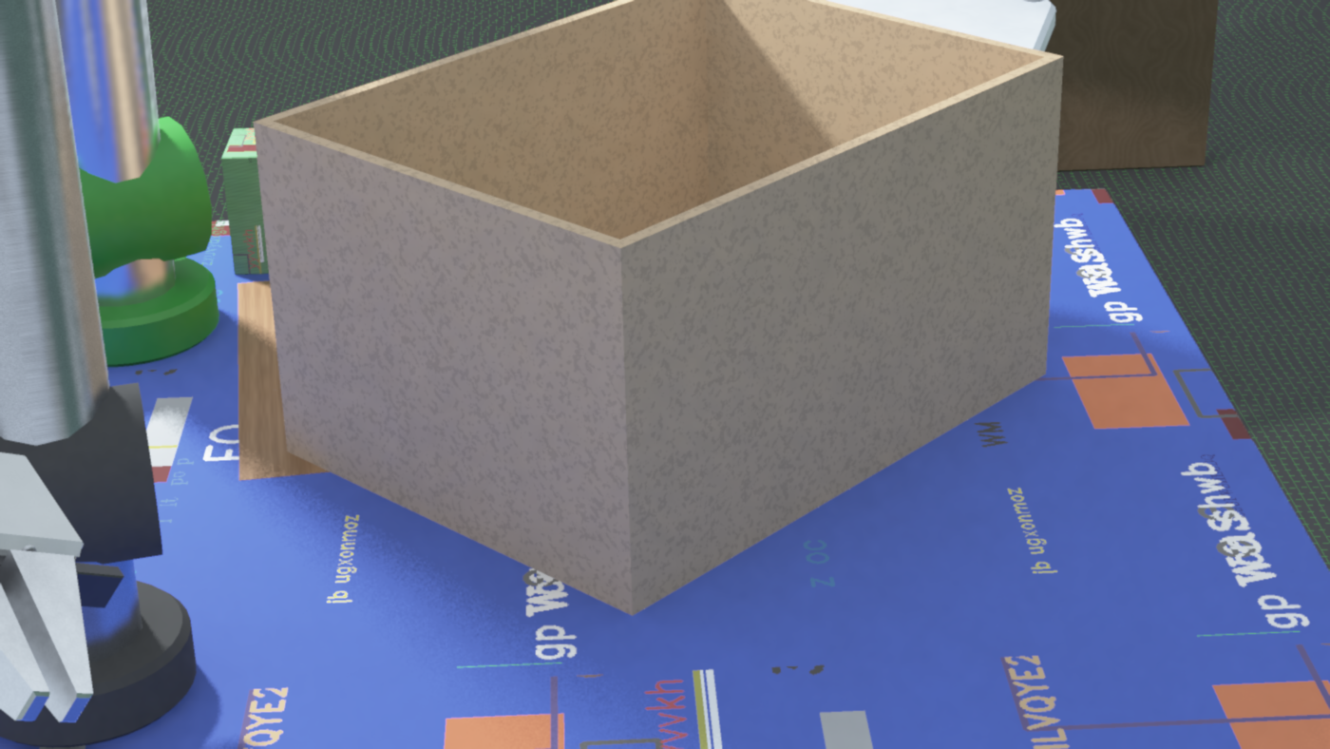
Query: what depth is the spot at (1092, 642) at
Result: About 1.3 metres.
Query: Depth of the spot at (1169, 719) from the viewer?
Result: About 1.2 metres.
Query: At what distance from the camera does the spot at (191, 158) appear?
Result: About 1.6 metres.
Query: I need the actual distance from the spot at (1169, 719) to the spot at (838, 477), not the on-screen one.
Result: About 0.3 metres.
Query: Kindly provide the distance between the spot at (1092, 642) and the spot at (142, 530).
Result: About 0.5 metres.
Query: Is the spot at (142, 530) nearer than 2 metres to the camera or not?
Result: Yes.
Query: Depth estimate for the spot at (755, 405), please.
Result: About 1.3 metres.
